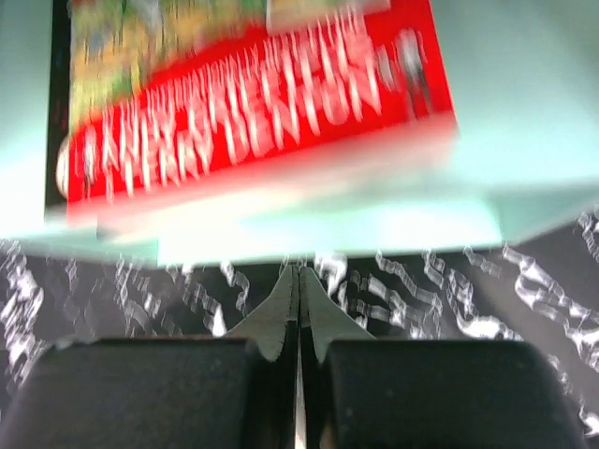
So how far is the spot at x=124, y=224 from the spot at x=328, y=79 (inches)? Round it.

4 in

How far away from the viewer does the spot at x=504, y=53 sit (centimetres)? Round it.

15 cm

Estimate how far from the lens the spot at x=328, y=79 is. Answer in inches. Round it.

5 in

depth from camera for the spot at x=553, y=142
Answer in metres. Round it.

0.14 m

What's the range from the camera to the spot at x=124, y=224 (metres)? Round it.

0.14 m

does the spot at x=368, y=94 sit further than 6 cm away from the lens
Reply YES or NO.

YES

